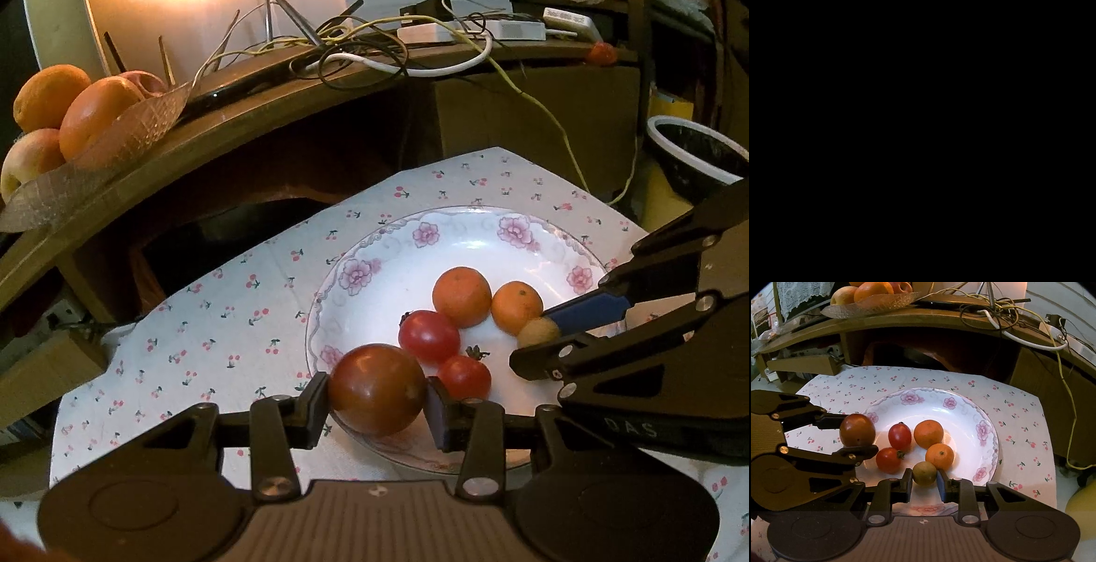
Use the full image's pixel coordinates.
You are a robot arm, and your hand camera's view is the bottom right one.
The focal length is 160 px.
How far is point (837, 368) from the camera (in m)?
0.352
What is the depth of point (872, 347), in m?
0.363
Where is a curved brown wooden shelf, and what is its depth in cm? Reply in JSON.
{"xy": [923, 320], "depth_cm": 23.5}
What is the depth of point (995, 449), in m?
0.161
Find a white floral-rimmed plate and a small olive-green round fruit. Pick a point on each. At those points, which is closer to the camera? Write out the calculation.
White floral-rimmed plate: at (984, 433), depth ~ 18.5 cm
Small olive-green round fruit: at (924, 472), depth ~ 13.7 cm
Comparison: 13.7 < 18.5
Closer to the camera: small olive-green round fruit
